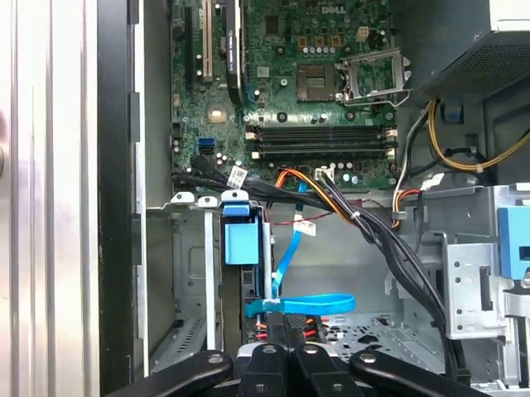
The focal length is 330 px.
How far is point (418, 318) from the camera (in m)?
0.33
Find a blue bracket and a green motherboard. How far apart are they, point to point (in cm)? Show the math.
Blue bracket: pixel (514, 218), depth ≈ 20.2 cm
Green motherboard: pixel (295, 39), depth ≈ 36.2 cm
Offset in the image plane ≈ 22.6 cm
Depth offset = 36.2 − 20.2 = 16.0 cm
Straight-line distance = √(offset in the image plane² + depth offset²) = √(22.6² + 16.0²) = 27.7 cm
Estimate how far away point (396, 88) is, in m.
0.34
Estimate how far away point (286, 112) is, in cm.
35.9
